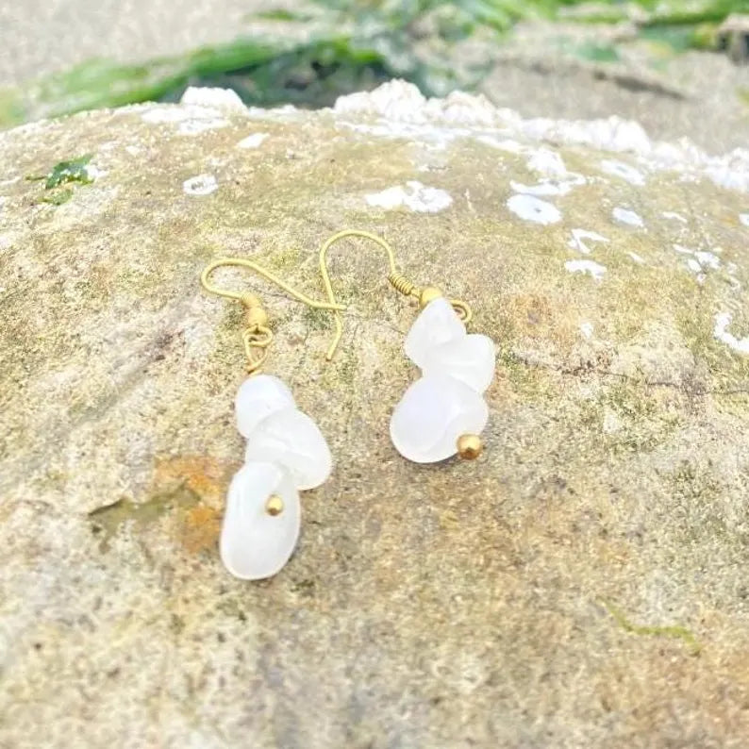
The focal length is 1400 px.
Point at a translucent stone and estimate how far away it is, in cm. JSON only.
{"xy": [257, 526], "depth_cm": 16.2}
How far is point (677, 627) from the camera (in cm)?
16.4
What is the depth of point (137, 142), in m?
0.220
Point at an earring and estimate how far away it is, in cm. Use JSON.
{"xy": [268, 447], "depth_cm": 17.0}
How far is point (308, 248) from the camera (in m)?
0.201
